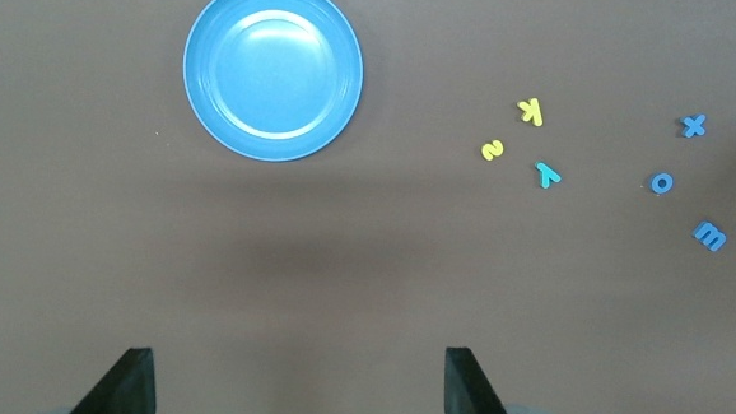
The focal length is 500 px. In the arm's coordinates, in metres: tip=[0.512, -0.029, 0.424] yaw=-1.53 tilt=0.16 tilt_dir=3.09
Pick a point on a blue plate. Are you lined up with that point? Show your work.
Blue plate: pixel (273, 59)
Going straight down, the gripper lands at: (328, 138)
Gap right in the picture ≈ -0.061 m
Gap up in the picture ≈ 0.089 m
Picture right, in the arm's axes = (cos(yaw), sin(yaw)) = (cos(-1.53), sin(-1.53)) = (0.041, -0.999)
Picture up, in the arm's axes = (-sin(yaw), cos(yaw)) = (0.999, 0.041)
Move = gap right · picture right + gap up · picture up = -0.061 · (0.041, -0.999) + 0.089 · (0.999, 0.041) = (0.086, 0.065) m
New position = tip + move = (0.512, -0.029) + (0.086, 0.065) = (0.598, 0.036) m
Distance to move = √(0.086² + 0.065²) = 0.108 m
Lined up (within 0.02 m)? 0.108 ≥ 0.02, so no
